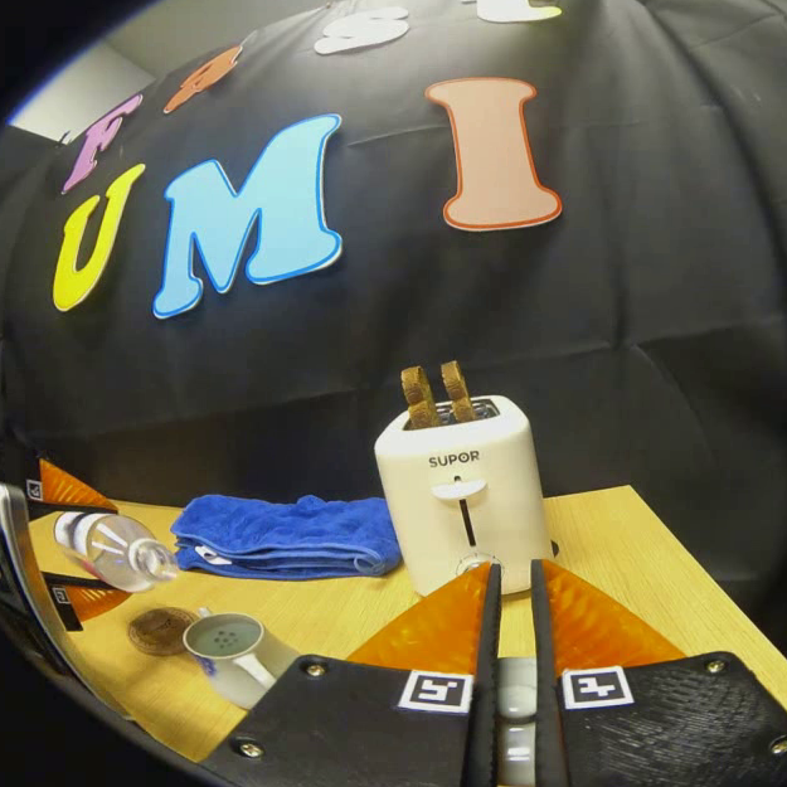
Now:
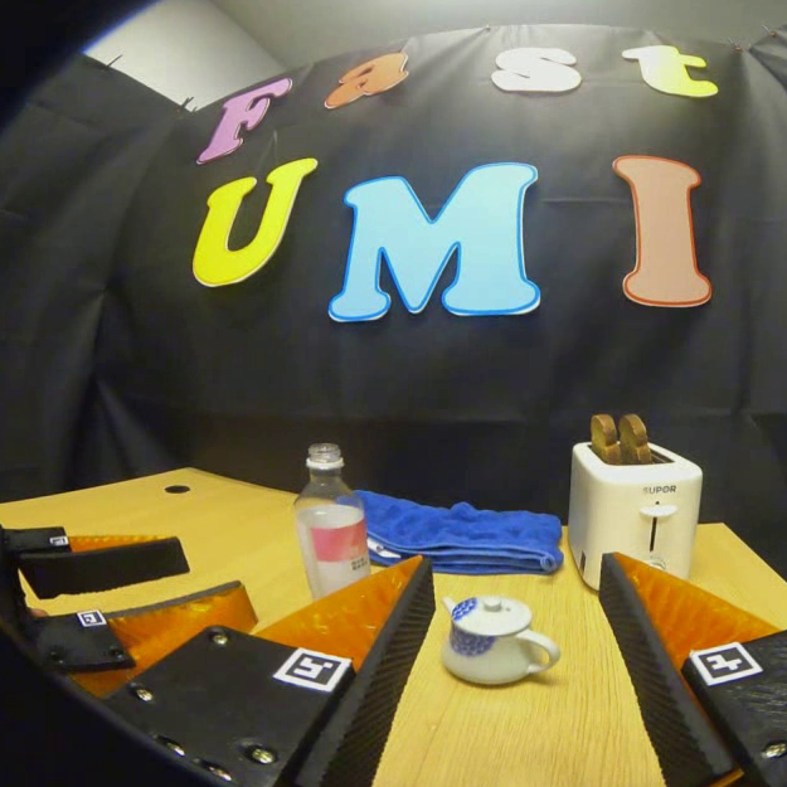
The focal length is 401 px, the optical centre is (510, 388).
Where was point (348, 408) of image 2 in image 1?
[182, 408]
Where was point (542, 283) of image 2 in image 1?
[344, 230]
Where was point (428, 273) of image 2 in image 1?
[233, 247]
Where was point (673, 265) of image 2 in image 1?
[506, 182]
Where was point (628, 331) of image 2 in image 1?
[461, 266]
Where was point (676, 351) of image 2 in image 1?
[528, 281]
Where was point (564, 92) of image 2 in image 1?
[387, 42]
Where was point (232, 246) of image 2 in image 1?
[78, 266]
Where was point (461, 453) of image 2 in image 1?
[295, 440]
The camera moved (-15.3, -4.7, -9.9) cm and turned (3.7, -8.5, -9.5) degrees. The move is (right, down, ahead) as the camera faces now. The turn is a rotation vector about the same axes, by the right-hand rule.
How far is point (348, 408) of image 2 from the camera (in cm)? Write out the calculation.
Same point in image 1: (182, 408)
Lens distortion: too large to triangulate
Depth by eye ≈ 62.8 cm
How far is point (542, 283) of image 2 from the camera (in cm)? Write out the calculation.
Same point in image 1: (344, 230)
Lens distortion: too large to triangulate
Depth by eye ≈ 59.8 cm
